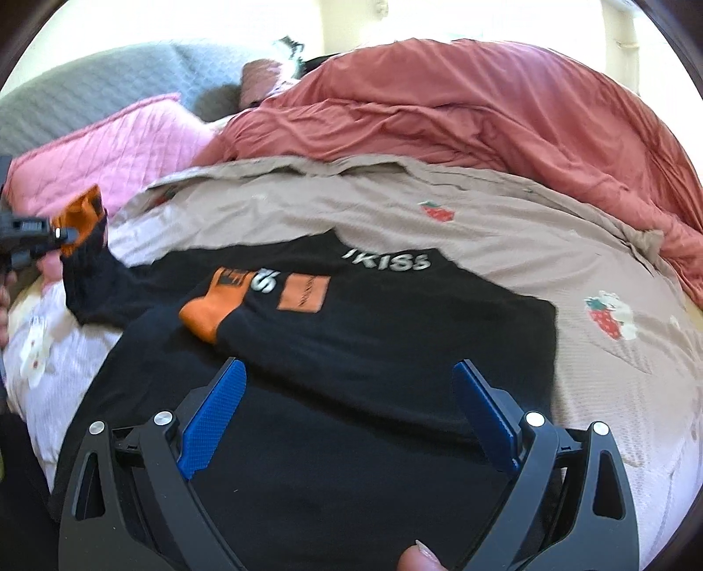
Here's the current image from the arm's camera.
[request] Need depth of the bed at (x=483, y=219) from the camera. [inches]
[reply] 14.3
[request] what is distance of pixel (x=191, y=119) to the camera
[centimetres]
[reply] 60.5
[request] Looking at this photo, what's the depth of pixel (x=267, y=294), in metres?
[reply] 0.253
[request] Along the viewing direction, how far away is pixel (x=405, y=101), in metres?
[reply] 0.473
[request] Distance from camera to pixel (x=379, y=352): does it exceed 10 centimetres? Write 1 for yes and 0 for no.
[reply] 1
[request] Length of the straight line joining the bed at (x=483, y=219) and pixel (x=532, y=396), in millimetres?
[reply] 281
